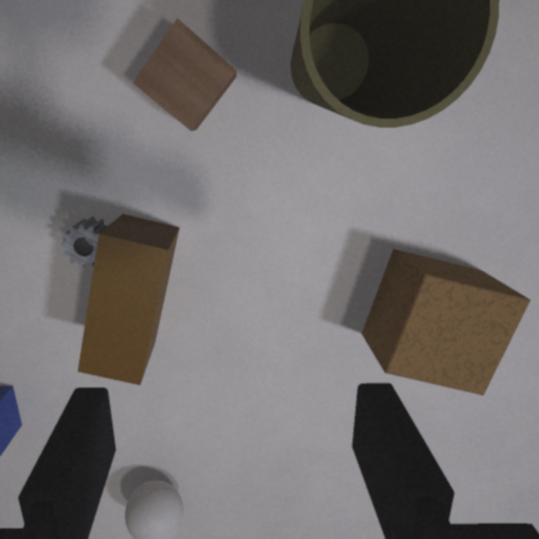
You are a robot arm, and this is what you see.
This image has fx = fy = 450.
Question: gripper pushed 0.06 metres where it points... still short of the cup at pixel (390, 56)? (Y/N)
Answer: Y

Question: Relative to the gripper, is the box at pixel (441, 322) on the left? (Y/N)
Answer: N

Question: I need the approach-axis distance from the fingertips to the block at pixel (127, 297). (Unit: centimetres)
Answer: 12.6 centimetres

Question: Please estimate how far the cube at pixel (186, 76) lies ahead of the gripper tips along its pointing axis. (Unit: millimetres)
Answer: 146 millimetres

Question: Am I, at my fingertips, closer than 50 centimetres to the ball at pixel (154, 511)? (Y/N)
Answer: Y

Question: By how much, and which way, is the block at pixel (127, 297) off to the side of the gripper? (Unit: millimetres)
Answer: 55 millimetres left

